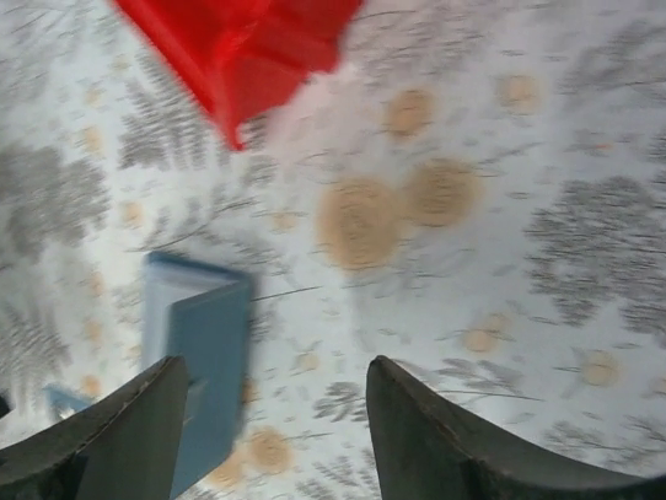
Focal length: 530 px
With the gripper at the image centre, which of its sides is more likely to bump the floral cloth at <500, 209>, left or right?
right
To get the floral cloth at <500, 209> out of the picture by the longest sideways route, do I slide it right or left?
left
